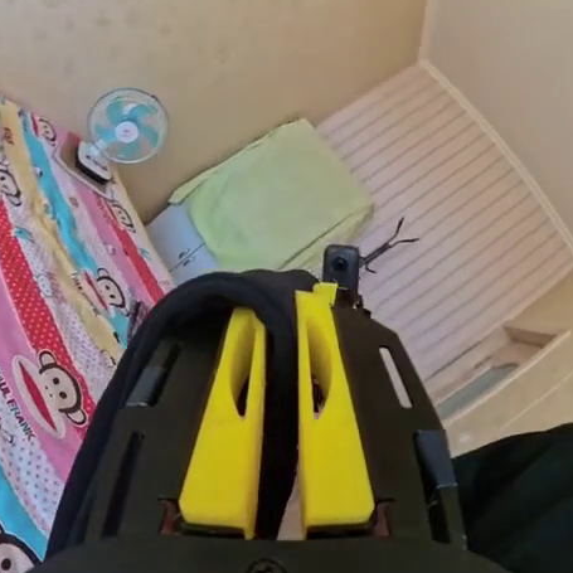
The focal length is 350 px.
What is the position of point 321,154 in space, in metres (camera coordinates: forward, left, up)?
(2.023, -0.210, 0.790)

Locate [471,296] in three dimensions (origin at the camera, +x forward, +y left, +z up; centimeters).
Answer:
(196.0, -111.7, -5.3)

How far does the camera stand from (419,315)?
6.559 feet

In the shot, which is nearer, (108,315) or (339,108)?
(108,315)

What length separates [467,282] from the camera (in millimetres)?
1969

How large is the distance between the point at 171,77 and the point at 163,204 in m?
0.90

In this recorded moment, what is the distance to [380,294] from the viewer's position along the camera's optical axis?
2.04m

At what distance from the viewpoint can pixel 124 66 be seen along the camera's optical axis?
1124 mm

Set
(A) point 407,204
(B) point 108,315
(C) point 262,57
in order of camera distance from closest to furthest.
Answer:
(B) point 108,315 < (C) point 262,57 < (A) point 407,204

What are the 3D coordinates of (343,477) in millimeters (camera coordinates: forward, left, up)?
(65, -12, -39)

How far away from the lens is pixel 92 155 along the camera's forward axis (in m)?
1.22

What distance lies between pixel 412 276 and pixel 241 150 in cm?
127.7

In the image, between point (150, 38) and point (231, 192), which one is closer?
point (150, 38)

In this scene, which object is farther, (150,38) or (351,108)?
(351,108)

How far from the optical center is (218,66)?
1.41 meters

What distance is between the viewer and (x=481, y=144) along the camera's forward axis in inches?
79.93

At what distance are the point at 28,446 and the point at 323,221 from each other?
5.788ft

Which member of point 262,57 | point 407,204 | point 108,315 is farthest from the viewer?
point 407,204

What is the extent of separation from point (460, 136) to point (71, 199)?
2237 mm

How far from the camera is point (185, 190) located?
202.6 centimetres

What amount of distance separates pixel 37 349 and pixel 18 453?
8.77 inches

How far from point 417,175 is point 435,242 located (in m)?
0.44

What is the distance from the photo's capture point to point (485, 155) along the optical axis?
2.02 m
